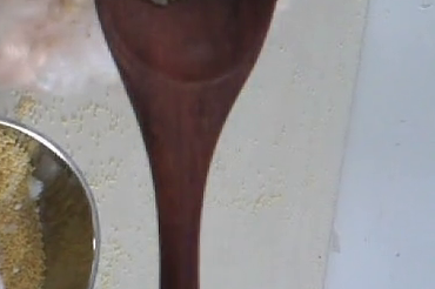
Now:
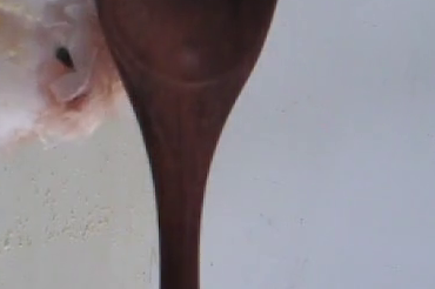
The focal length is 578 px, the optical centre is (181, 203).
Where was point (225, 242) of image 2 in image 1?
[415, 229]
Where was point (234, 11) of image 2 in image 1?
moved
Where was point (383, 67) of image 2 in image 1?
out of view
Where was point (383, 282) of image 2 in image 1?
out of view
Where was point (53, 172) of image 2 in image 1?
[225, 139]
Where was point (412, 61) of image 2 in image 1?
out of view
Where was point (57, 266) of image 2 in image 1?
[225, 237]
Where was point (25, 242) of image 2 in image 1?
hidden
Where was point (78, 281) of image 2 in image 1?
[247, 255]
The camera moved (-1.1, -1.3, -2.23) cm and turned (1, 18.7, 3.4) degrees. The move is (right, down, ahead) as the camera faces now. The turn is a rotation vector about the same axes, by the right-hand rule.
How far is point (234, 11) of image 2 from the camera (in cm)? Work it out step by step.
Same point in image 1: it moved, so can't triangulate
Depth ≈ 11.1 cm
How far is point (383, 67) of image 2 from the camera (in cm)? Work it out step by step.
Same point in image 1: out of view, so can't triangulate
Depth ≈ 45.1 cm
